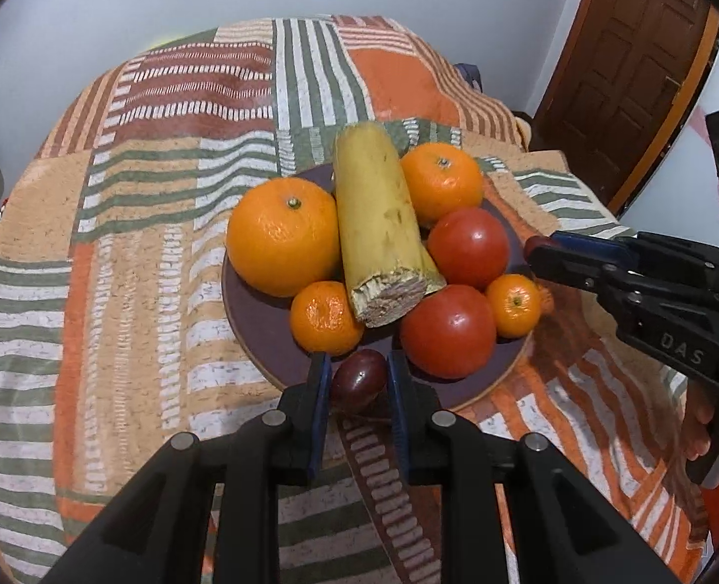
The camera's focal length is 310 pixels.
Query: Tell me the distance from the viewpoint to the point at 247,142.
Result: around 24.1 centimetres
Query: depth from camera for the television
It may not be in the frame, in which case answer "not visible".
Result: not visible
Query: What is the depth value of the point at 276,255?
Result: around 14.0 centimetres
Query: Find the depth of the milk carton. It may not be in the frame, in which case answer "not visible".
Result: not visible
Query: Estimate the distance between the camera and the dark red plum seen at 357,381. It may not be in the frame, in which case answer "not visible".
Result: around 11.3 centimetres
